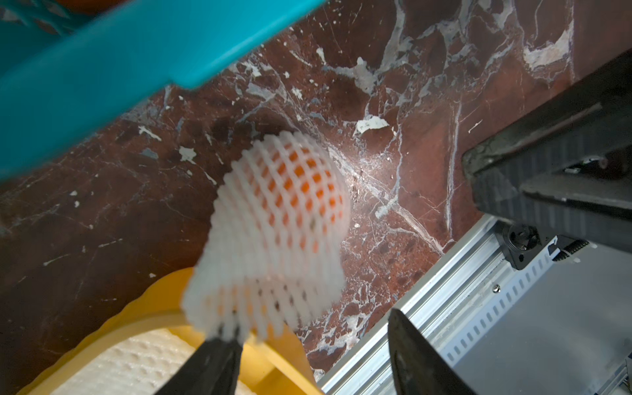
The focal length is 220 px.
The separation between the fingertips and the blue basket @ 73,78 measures 3.9 inches.
